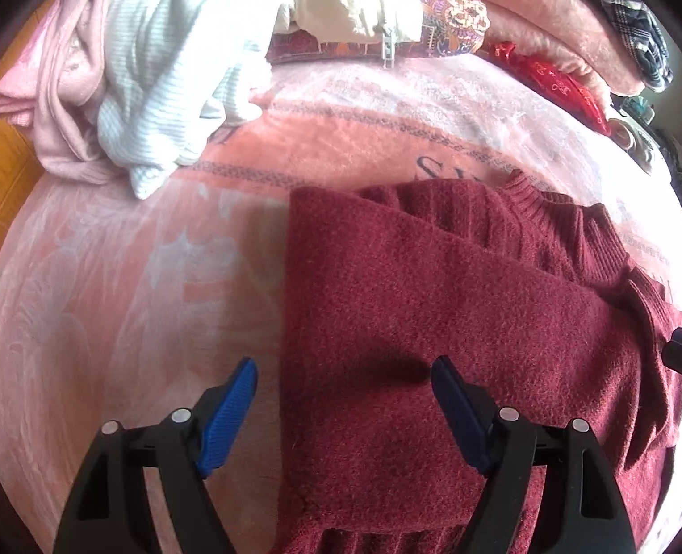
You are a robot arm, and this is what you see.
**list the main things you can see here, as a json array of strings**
["folded sweater", "bed covering", "striped cloth", "pink cloth", "patterned fabric item", "shiny packet", "checked cloth", "gripper fingers"]

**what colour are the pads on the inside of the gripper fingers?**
blue

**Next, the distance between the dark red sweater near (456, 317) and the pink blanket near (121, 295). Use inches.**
9.2

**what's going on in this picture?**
black gripper fingers are held over a partly folded dark red sweater on a pinkish bed covering, with other clothes and fabrics piled around the far edge.

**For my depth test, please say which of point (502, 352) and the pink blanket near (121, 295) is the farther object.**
pink blanket near (121, 295)

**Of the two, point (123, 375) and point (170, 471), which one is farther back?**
point (123, 375)

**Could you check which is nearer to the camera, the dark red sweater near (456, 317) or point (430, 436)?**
point (430, 436)

